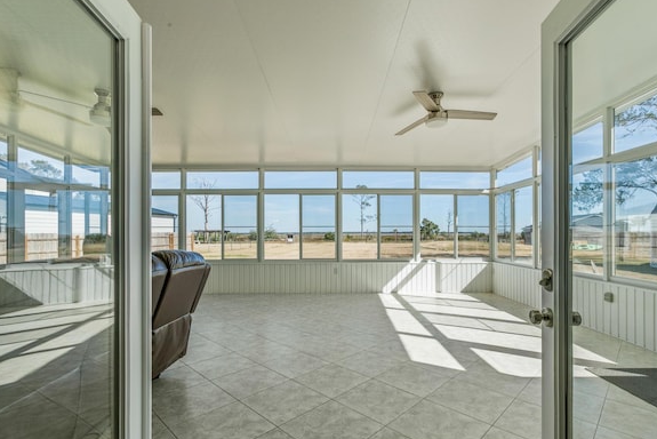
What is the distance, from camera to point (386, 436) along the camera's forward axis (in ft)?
6.20

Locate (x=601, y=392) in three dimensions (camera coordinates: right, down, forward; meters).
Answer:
(1.02, 0.65, 1.09)

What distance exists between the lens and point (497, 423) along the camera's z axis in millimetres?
1984

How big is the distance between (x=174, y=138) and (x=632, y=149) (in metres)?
5.36

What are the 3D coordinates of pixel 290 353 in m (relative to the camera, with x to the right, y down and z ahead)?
(-0.39, 1.44, 3.29)

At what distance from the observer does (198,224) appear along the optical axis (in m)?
6.87

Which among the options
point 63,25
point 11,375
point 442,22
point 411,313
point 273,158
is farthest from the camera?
point 273,158

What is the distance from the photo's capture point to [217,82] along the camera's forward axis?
3.16 metres

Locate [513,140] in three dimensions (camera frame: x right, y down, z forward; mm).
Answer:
(2957, -1254, 4848)

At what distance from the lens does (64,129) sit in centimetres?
101

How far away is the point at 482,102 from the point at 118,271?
12.4 ft

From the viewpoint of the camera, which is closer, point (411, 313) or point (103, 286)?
point (103, 286)

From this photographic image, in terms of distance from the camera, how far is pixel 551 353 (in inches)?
45.5

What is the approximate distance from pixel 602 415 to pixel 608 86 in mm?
1226

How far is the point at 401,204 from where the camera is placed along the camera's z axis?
678cm

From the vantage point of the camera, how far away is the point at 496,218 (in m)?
6.53

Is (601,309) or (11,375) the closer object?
(11,375)

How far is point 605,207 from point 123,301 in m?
1.77

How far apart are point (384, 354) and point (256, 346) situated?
4.73ft

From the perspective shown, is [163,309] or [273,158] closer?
[163,309]

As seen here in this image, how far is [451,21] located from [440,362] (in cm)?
293

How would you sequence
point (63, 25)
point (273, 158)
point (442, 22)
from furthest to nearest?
point (273, 158) → point (442, 22) → point (63, 25)

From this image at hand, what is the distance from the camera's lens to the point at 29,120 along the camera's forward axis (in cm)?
86
